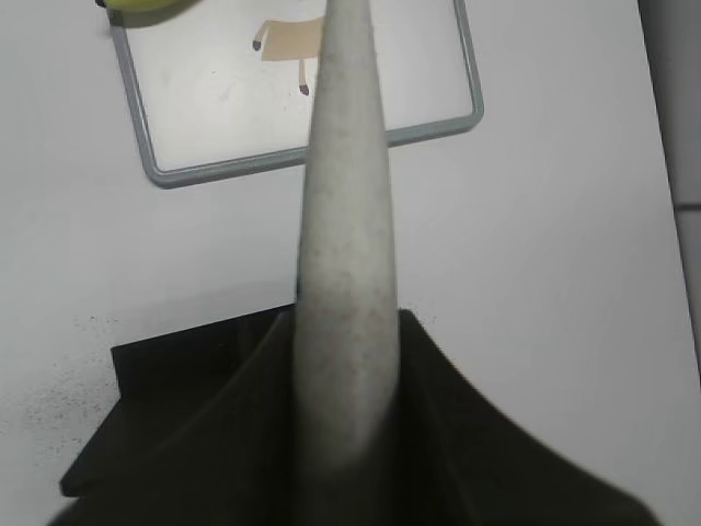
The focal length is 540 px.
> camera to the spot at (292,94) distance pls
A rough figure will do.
34cm
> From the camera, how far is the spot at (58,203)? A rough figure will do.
32cm
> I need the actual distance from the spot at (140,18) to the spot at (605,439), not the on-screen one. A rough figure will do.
42cm
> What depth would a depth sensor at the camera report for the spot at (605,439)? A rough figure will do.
39cm
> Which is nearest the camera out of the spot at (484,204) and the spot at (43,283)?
the spot at (43,283)
